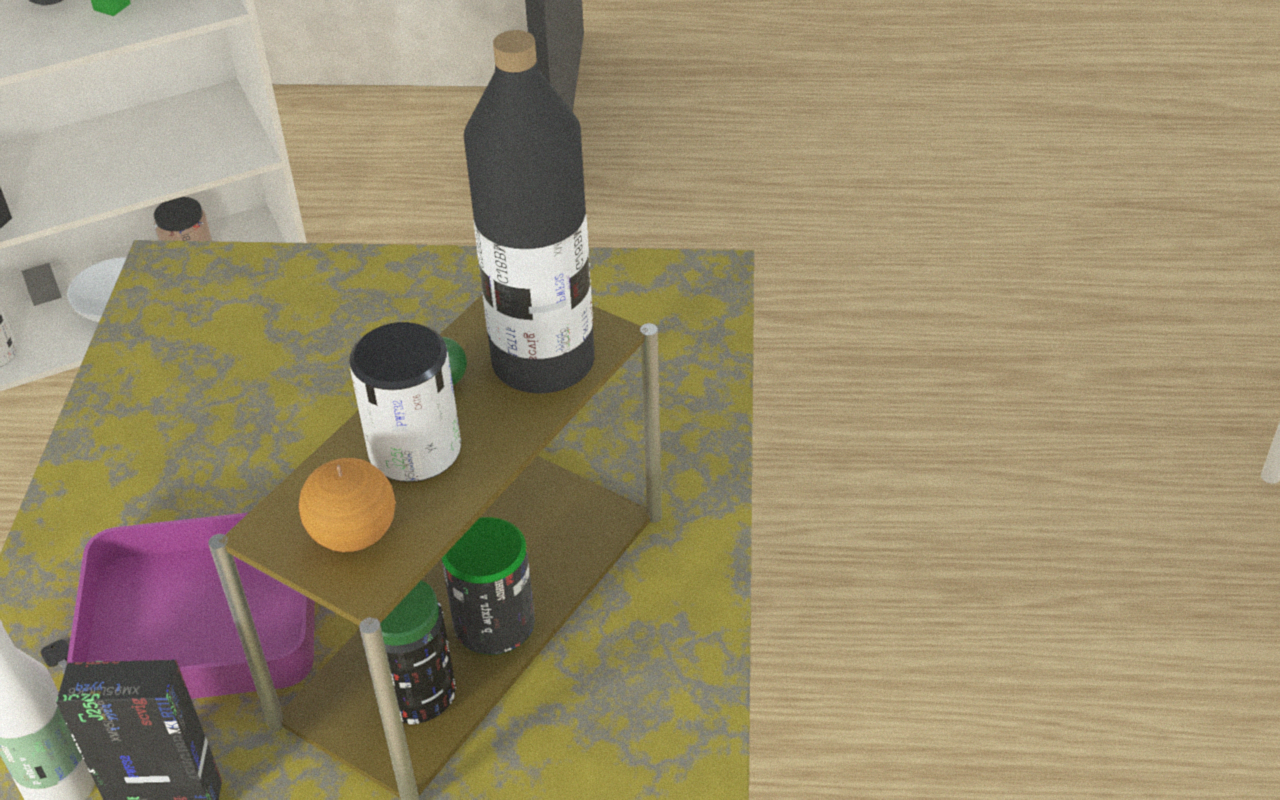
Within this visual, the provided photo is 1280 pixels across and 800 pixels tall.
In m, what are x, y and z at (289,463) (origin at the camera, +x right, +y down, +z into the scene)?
(-0.353, 0.064, 1.649)

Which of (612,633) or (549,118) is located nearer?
(549,118)

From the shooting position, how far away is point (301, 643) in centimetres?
143.7

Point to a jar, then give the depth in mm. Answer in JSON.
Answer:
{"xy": [419, 655], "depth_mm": 1346}

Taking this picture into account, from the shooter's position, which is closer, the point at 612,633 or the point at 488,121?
the point at 488,121

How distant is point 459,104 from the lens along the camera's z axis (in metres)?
3.201

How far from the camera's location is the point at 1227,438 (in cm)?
252.1

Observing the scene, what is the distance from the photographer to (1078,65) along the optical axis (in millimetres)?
3241

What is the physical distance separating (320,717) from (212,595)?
0.186 metres

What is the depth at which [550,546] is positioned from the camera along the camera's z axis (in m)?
1.552

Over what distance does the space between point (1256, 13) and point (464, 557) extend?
258.4cm

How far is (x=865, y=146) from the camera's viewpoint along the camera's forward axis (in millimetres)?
3071

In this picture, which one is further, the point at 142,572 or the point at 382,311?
the point at 382,311

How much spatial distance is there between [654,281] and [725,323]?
0.344 ft

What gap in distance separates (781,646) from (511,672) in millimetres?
876

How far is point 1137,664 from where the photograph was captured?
222.9 centimetres

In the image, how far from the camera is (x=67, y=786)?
135.4cm

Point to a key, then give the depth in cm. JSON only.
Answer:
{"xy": [56, 654], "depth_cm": 148.4}

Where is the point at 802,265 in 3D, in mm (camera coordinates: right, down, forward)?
(281, -233, 2834)
